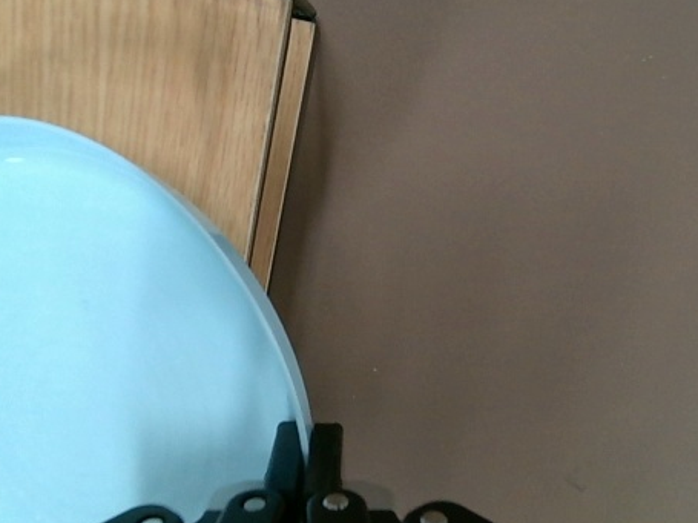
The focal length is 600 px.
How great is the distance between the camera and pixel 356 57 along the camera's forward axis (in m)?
0.339

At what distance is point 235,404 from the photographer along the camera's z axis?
7.10 inches

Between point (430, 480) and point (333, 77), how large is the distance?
0.974 ft

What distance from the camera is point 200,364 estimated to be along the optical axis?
7.10 inches

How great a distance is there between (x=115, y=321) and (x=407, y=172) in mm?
222

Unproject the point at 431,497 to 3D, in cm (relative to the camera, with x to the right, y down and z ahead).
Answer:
(6.2, 17.7, 45.1)

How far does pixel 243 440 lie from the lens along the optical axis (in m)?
0.182

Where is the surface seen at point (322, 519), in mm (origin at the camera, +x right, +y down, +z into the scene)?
(-5, 49, 113)

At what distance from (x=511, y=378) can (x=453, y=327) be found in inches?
2.29

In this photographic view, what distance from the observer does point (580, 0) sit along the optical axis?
0.327 m

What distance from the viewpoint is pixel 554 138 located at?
13.97 inches

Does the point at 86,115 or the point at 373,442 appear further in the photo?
the point at 373,442

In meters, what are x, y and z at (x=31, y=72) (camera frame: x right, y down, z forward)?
(-0.100, -0.059, 0.183)

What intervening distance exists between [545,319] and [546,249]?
0.050 metres

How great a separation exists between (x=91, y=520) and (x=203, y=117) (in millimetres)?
139

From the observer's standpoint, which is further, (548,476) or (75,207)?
(548,476)

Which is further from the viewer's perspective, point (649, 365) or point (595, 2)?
point (649, 365)

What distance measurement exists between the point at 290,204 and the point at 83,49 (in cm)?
19.7

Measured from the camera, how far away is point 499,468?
0.441 m

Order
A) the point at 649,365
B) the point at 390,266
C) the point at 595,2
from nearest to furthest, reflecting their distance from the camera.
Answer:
the point at 595,2 → the point at 390,266 → the point at 649,365

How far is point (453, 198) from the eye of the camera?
14.51 inches

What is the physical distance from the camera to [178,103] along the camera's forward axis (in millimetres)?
187

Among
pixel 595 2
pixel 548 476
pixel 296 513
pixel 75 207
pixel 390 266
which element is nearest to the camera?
pixel 296 513
